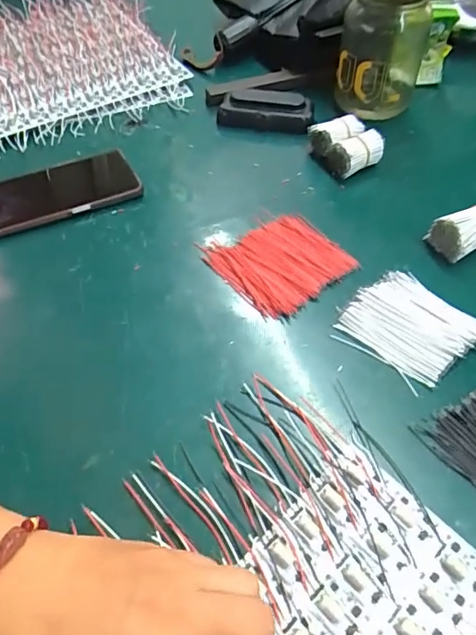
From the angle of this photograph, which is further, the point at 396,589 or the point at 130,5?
the point at 130,5

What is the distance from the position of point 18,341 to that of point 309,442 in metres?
0.231

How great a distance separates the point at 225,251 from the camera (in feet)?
1.404

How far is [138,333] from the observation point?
15.09 inches

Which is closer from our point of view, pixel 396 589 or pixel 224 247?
pixel 396 589

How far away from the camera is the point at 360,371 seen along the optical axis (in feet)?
1.201

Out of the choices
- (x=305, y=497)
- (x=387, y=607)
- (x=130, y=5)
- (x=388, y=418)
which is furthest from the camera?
(x=130, y=5)

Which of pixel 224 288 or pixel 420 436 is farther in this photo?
pixel 224 288

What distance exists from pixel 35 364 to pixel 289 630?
24.0cm

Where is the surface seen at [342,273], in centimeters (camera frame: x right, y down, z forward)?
(8.7, -3.7, 41.6)

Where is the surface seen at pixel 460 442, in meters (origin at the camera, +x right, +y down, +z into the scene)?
(0.145, 0.081, 0.331)

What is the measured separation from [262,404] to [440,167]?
326 millimetres

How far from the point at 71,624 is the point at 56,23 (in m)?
0.706

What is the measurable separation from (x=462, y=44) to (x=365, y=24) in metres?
0.200

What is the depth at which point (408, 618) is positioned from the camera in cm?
27.2

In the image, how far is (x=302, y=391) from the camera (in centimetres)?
35.4

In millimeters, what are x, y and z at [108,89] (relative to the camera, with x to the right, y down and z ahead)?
(-152, -268, 569)

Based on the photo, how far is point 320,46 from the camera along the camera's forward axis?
0.551 m

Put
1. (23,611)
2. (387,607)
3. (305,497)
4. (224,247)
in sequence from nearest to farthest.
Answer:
(23,611) < (387,607) < (305,497) < (224,247)

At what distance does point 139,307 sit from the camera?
39.6cm

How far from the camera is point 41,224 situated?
1.458 ft

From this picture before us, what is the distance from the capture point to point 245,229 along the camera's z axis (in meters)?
0.445

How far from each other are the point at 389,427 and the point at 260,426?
8.7 centimetres
